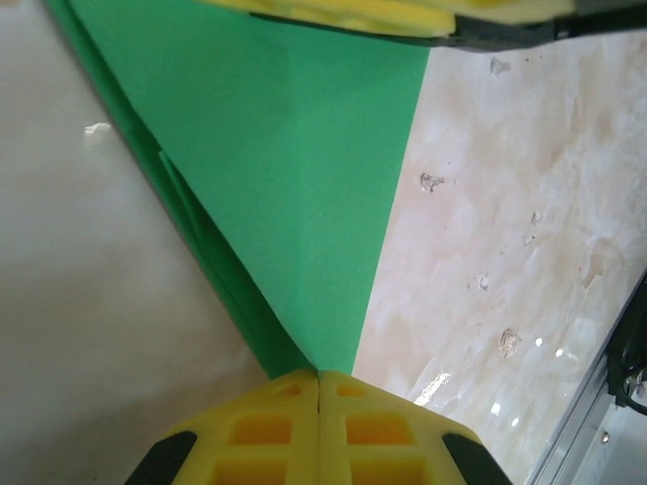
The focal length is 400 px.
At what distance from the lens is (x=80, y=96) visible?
0.06 meters

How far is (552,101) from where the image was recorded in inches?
6.67

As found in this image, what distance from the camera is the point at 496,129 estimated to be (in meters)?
0.14

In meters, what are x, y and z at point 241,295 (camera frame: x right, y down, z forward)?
(-0.017, 0.011, 0.087)

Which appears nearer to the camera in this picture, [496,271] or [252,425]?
[252,425]

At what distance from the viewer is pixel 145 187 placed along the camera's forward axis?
0.238 ft

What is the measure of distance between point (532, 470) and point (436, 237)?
183 mm

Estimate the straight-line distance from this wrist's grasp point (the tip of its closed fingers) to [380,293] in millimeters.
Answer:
37

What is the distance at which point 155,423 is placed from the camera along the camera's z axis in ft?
0.27

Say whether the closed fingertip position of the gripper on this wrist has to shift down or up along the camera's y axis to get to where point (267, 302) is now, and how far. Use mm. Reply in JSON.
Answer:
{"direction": "up", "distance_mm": 21}

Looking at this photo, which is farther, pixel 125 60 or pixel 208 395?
pixel 208 395

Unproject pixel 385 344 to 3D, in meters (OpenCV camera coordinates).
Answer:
(0.021, 0.030, 0.124)

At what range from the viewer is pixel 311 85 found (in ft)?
0.29

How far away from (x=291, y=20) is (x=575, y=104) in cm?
16.9

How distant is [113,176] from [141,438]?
2.04 inches

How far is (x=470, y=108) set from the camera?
0.434 ft

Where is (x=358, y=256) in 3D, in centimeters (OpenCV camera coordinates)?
(1.1, 0.3, 10.9)

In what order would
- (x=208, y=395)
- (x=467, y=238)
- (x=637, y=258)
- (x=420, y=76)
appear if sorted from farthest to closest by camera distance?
(x=637, y=258) > (x=467, y=238) > (x=420, y=76) > (x=208, y=395)

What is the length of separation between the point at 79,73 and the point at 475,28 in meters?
0.06

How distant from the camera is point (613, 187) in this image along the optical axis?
239mm

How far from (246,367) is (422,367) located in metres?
0.07

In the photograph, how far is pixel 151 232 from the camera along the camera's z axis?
7.5 centimetres

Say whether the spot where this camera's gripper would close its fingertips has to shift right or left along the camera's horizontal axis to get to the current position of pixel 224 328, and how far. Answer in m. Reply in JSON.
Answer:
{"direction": "left", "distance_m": 0.021}

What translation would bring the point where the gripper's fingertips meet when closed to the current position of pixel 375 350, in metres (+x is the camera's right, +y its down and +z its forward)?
(0.017, -0.003, 0.027)

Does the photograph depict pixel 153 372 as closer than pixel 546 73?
Yes

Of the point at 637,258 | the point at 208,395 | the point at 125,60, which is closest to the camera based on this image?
the point at 125,60

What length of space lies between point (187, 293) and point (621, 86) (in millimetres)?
260
